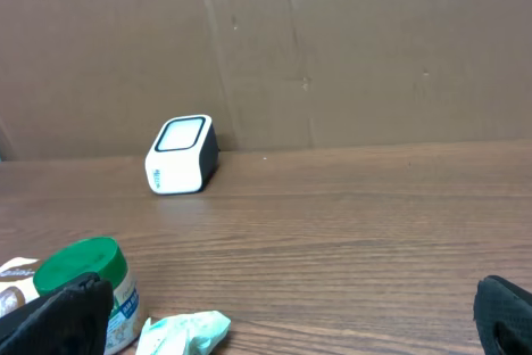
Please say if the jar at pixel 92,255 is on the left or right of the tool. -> Left
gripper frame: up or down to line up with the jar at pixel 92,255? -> Down
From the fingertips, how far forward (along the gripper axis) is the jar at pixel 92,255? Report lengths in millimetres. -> 177 millimetres
